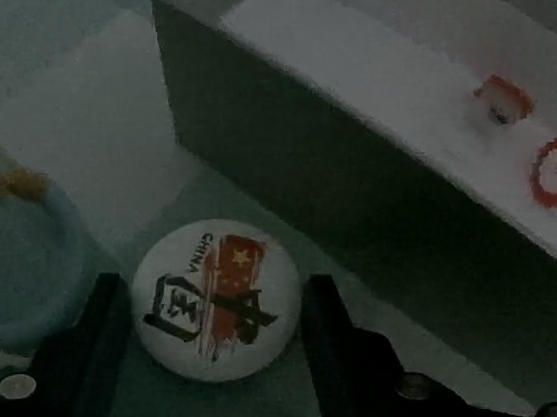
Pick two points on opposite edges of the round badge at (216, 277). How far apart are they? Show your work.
Real span ≈ 4.0 cm
Edge pixels: (216, 218), (216, 383)
Span in the image = 383 - 218 = 165 px
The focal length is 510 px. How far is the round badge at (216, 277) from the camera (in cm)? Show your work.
Distance from the camera = focal length * real span / span in the image = 510 * 4.0 / 165 = 12.4 cm
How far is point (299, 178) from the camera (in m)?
0.124
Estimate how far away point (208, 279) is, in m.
0.119
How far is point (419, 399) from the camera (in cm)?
7.2
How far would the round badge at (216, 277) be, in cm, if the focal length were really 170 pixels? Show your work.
Distance from the camera = focal length * real span / span in the image = 170 * 4.0 / 165 = 4.1 cm
